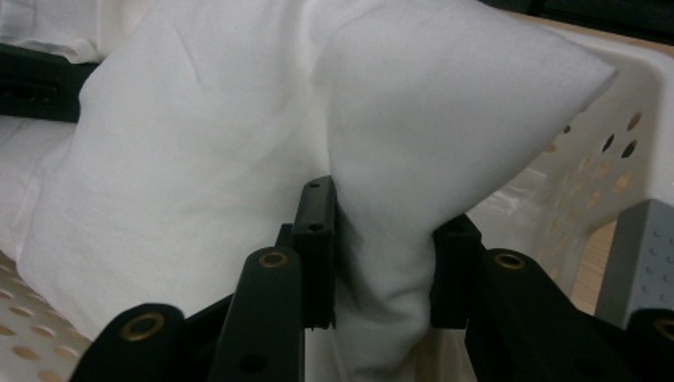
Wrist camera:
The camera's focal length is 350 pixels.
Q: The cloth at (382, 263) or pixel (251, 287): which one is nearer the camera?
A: pixel (251, 287)
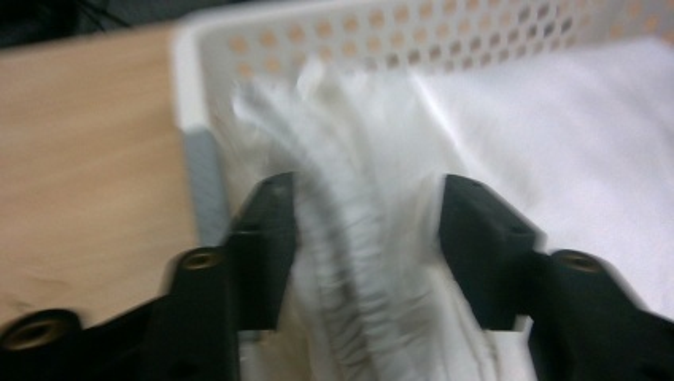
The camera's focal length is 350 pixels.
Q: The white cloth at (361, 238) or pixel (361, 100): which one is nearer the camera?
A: white cloth at (361, 238)
